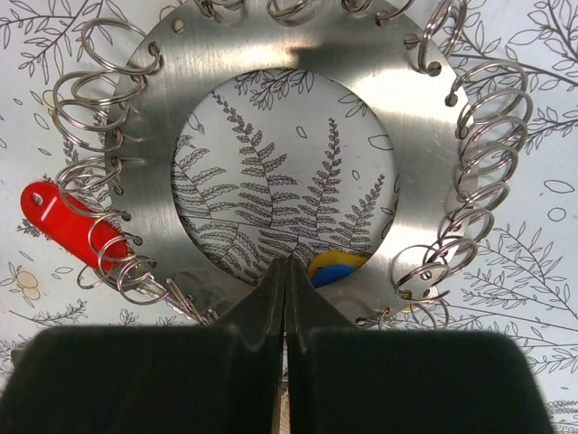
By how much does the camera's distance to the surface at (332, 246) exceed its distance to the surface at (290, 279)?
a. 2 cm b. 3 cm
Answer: b
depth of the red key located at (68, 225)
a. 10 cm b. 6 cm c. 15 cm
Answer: c
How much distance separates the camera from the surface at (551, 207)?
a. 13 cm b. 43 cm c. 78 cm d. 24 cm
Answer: a
